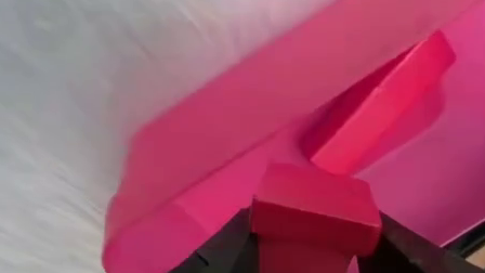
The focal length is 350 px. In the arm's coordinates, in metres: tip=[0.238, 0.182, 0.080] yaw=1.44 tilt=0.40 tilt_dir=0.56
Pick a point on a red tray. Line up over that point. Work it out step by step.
Red tray: pixel (470, 134)
Spot straight below the gripper: (308, 227)
Offset right in the image ≈ 0.130 m
Offset up in the image ≈ -0.030 m, after correcting for the viewing angle (in raw pixels, the point is above the landing spot)
Image right, in the arm's axes = (cos(yaw), sin(yaw)) = (cos(1.44), sin(1.44)) = (0.130, 0.991)
Image up, in the arm's axes = (-sin(yaw), cos(yaw)) = (-0.991, 0.130)
Move = offset right · image right + offset up · image up = 0.130 · (0.130, 0.991) + (-0.030) · (-0.991, 0.130) = (0.047, 0.125) m
Goal = tip + move = (0.238, 0.182) + (0.047, 0.125) = (0.285, 0.307) m
Distance to move = √(0.047² + 0.125²) = 0.134 m
Lined up before the move (within 0.02 m)? 0.134 ≥ 0.02, so no
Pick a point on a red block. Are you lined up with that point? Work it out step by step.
Red block: pixel (311, 238)
Spot straight below the gripper: (308, 227)
Offset right in the image ≈ -0.006 m
Offset up in the image ≈ 0.016 m, after correcting for the viewing angle (in raw pixels, the point is below the landing spot)
Image right, in the arm's axes = (cos(yaw), sin(yaw)) = (cos(1.44), sin(1.44)) = (0.130, 0.991)
Image up, in the arm's axes = (-sin(yaw), cos(yaw)) = (-0.991, 0.130)
Move = offset right · image right + offset up · image up = -0.006 · (0.130, 0.991) + 0.016 · (-0.991, 0.130) = (-0.017, -0.004) m
Goal = tip + move = (0.238, 0.182) + (-0.017, -0.004) = (0.221, 0.178) m
Distance to move = √((-0.017)² + (-0.004)²) = 0.017 m
Lined up (within 0.02 m)? 0.017 < 0.02, so yes
